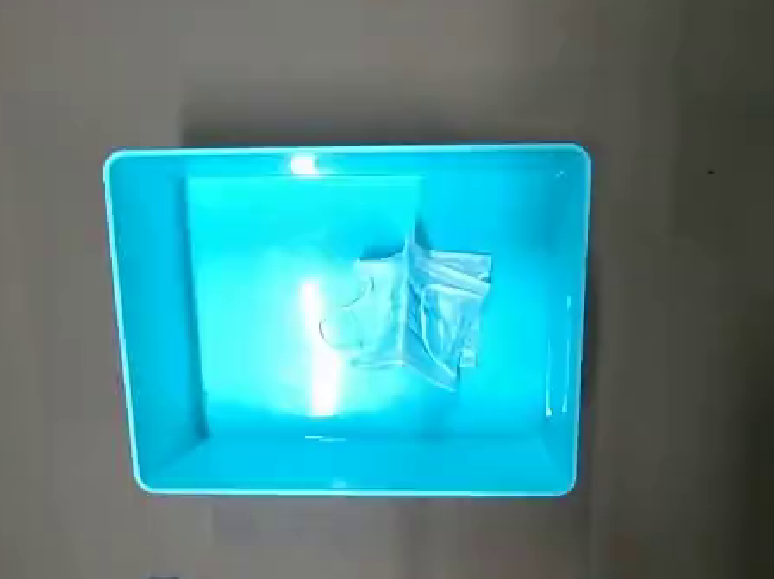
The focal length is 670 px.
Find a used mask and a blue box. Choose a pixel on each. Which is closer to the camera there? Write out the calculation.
Used mask: at (424, 307), depth ≈ 53.6 cm
Blue box: at (366, 486), depth ≈ 48.6 cm
Depths: 48.6 < 53.6
Closer: blue box
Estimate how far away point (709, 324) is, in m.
0.547
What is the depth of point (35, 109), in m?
0.529
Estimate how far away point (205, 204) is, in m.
0.541
